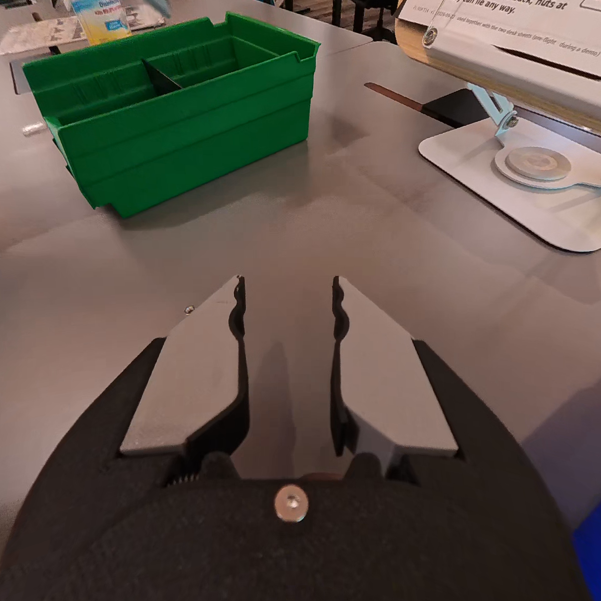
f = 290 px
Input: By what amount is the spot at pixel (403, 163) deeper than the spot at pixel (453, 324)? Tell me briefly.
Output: Approximately 13.1 centimeters.
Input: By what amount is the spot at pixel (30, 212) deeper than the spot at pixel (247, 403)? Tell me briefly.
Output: Approximately 25.9 centimeters.
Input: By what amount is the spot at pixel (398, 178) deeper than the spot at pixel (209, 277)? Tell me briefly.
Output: Approximately 7.8 centimeters.
